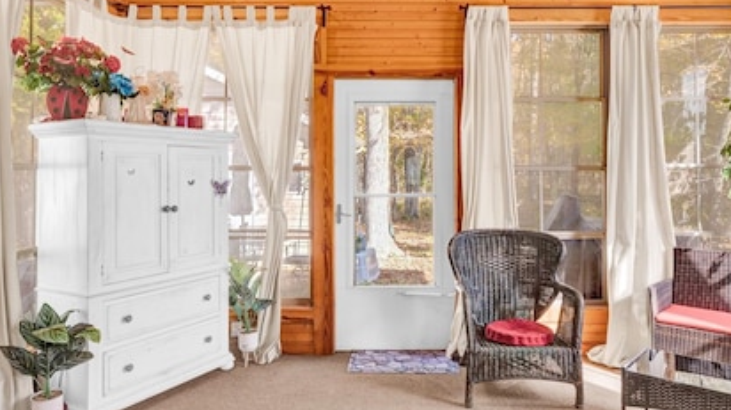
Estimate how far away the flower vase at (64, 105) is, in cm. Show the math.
Edges: (45, 103), (89, 103)
Actual span ≈ 21.7 cm
Span in the image = 89 - 45 = 44 px
Focal length ≈ 580 px
Distance from the camera = focal length × actual span / span in the image = 580 × 21.7 / 44 = 286.0 cm
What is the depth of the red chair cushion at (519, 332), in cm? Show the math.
Edges: (483, 332), (553, 332)
Actual span ≈ 37.8 cm
Span in the image = 553 - 483 = 70 px
Distance from the camera = focal length × actual span / span in the image = 580 × 37.8 / 70 = 313.2 cm
